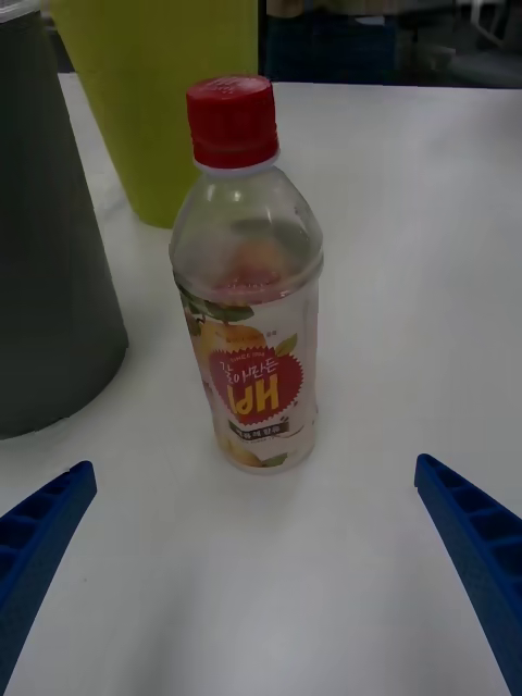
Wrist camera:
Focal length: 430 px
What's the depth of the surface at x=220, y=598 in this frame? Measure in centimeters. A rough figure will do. 22
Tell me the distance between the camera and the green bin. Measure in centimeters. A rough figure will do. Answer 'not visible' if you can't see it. 38
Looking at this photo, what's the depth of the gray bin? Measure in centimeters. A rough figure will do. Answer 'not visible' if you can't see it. 24
